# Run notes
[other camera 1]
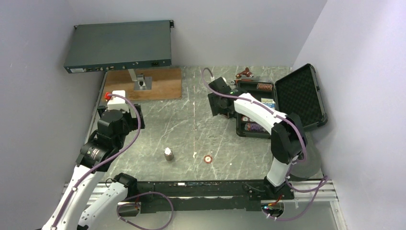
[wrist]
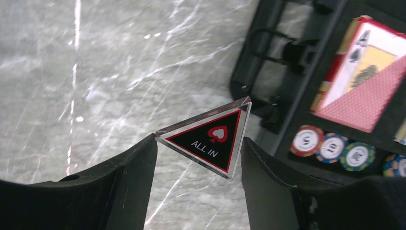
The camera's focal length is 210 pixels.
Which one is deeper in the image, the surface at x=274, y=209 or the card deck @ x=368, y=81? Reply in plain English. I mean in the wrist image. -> The card deck @ x=368, y=81 is the more distant one.
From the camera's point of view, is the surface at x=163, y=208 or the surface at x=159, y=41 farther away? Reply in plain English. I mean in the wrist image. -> It's the surface at x=163, y=208.
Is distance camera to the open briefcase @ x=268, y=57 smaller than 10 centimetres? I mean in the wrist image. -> No.
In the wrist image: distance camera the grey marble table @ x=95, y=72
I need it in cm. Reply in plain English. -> Depth: 22.3 centimetres.
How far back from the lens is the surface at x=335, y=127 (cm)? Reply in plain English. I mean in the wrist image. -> Roughly 20.6 centimetres from the viewpoint.
